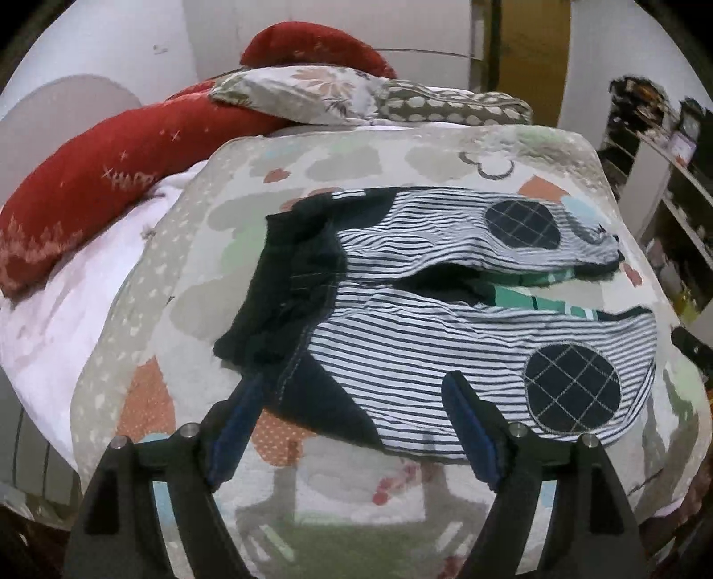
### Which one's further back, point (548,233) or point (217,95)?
It's point (217,95).

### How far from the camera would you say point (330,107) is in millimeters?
520 mm or so.

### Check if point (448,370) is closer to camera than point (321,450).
No

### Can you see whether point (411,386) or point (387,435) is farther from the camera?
It's point (411,386).

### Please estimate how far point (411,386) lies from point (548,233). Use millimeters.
256 mm or so.

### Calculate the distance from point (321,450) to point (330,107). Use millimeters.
approx 654 mm

